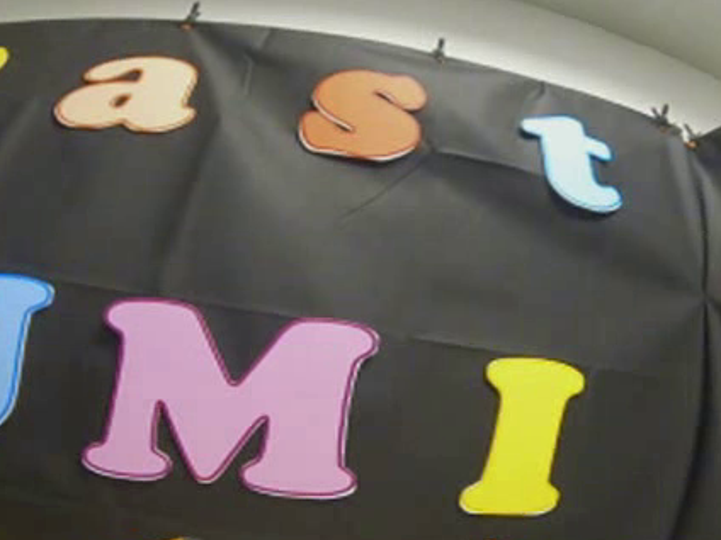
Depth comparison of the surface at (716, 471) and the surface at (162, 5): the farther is the surface at (162, 5).
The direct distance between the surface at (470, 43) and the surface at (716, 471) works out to 1102mm.
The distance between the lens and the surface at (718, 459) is 692mm.
